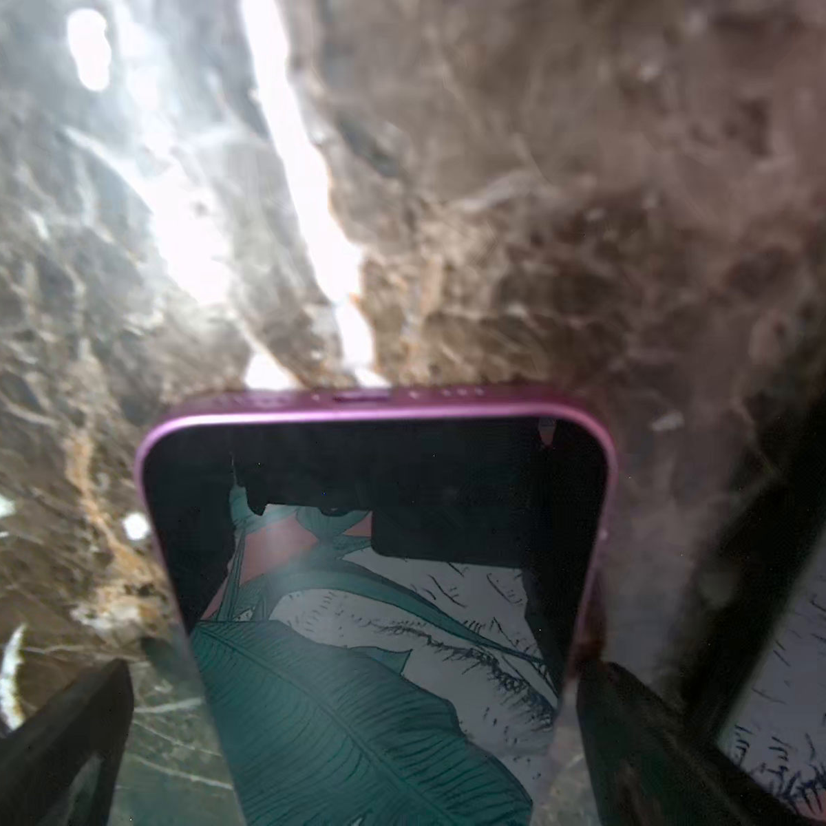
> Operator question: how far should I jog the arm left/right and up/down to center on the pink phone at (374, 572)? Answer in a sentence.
Move 0.2 inches right and 1.2 inches up to align with the pink phone at (374, 572).
